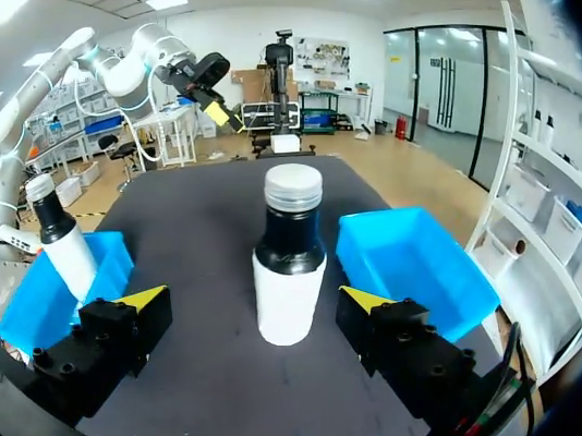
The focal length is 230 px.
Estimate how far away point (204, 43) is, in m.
3.23
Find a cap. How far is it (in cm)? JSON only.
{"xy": [292, 184], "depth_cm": 14.7}
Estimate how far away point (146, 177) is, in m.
0.65
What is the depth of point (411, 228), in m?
0.35
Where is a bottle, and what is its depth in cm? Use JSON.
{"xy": [290, 259], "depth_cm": 16.8}
